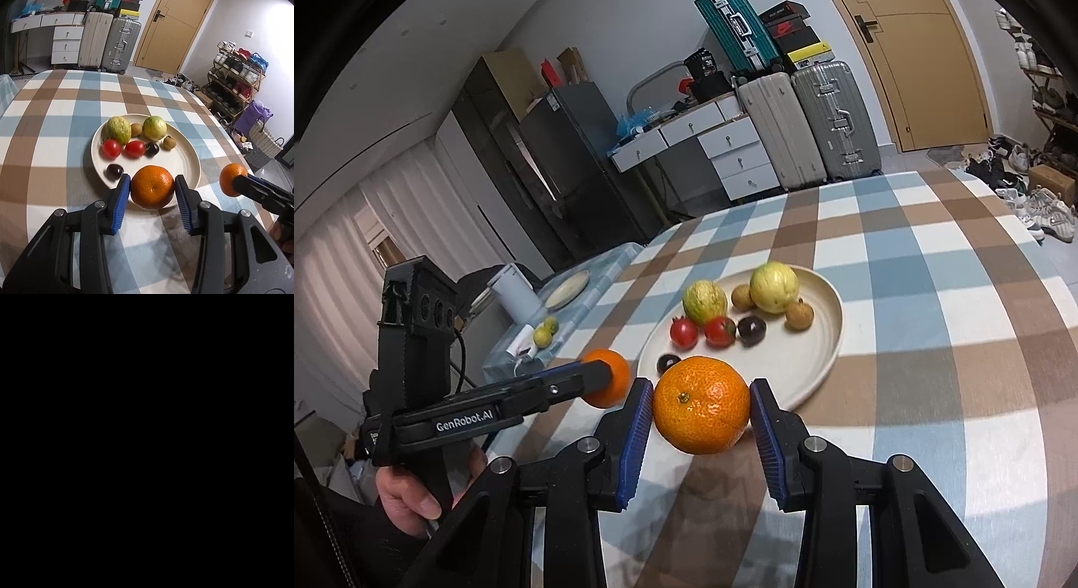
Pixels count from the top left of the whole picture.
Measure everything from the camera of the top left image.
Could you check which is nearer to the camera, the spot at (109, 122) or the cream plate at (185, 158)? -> spot at (109, 122)
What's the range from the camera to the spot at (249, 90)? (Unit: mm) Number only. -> 1222
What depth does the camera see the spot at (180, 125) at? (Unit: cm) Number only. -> 39.8
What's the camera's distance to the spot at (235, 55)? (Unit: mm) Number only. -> 1251
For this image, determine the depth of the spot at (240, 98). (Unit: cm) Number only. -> 131.8
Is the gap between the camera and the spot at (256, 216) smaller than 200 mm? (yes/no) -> No.
